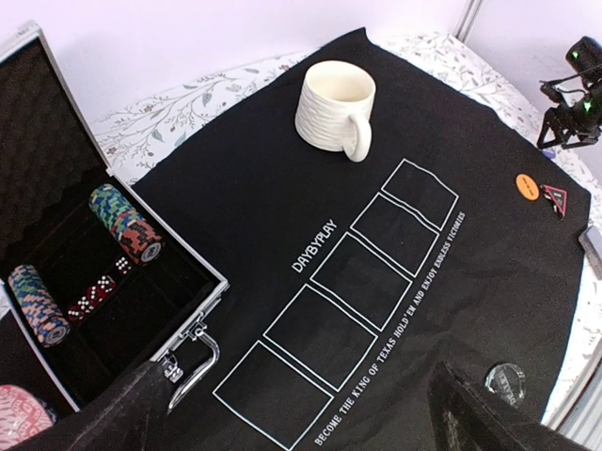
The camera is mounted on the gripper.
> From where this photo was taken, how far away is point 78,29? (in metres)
0.296 metres.
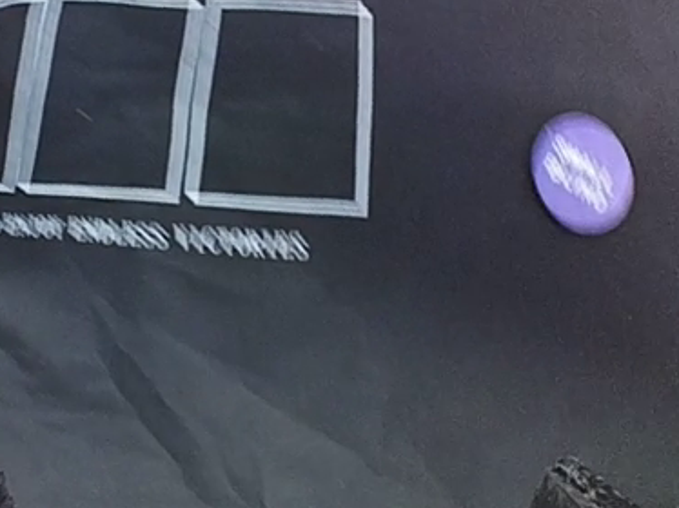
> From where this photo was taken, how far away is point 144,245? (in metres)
0.243 metres.
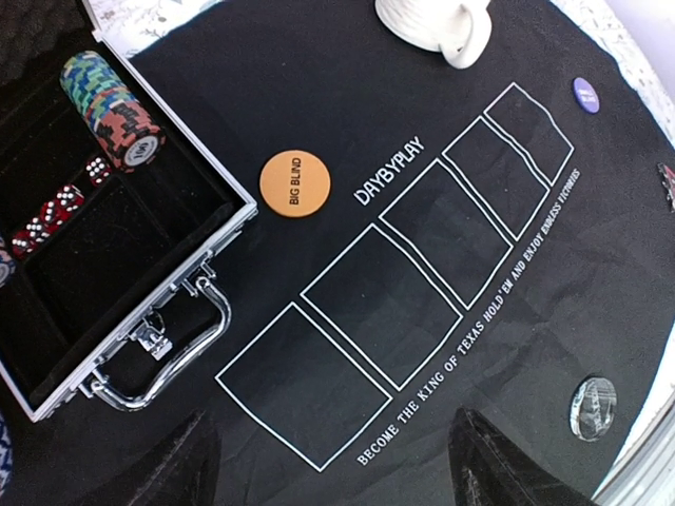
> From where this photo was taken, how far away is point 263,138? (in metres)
0.248 metres.
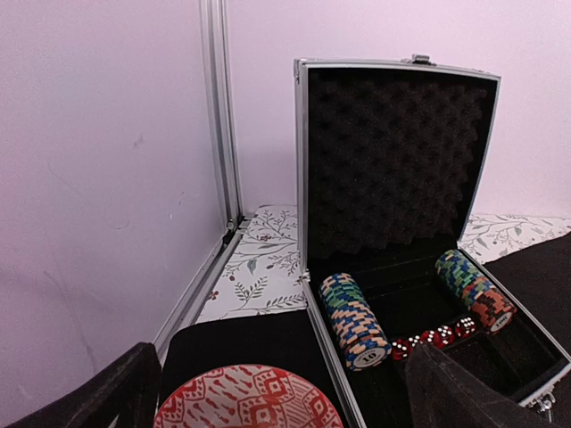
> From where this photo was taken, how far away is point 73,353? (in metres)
0.196 metres.
